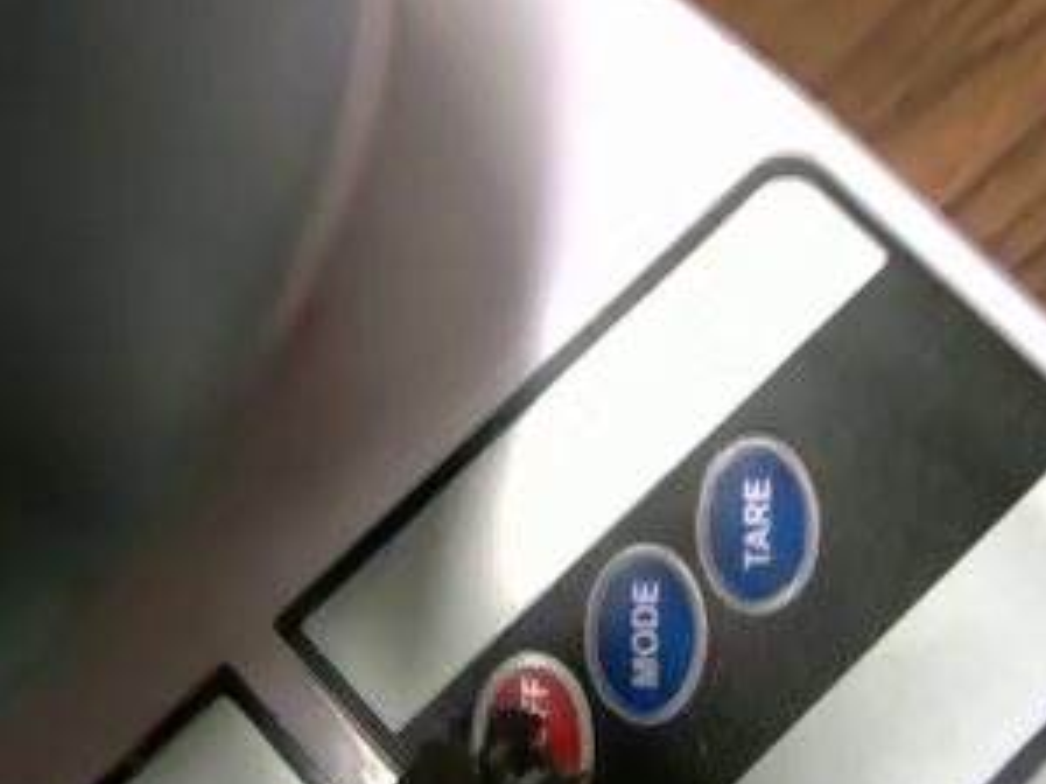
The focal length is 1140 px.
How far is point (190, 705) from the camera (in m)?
0.105
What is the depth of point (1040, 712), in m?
0.099
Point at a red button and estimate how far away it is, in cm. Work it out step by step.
Position in the image: (533, 687)
Opposite edges: (482, 694), (590, 722)
Apparent span = sqrt((590 - 482)^2 + (722 - 694)^2) = 112 px
Real span ≈ 1.0 cm
Distance = focal length * real span / apparent span = 1140 * 1.0 / 112 = 10.2 cm
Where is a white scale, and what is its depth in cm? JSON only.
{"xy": [624, 467], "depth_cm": 10.6}
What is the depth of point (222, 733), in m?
0.104
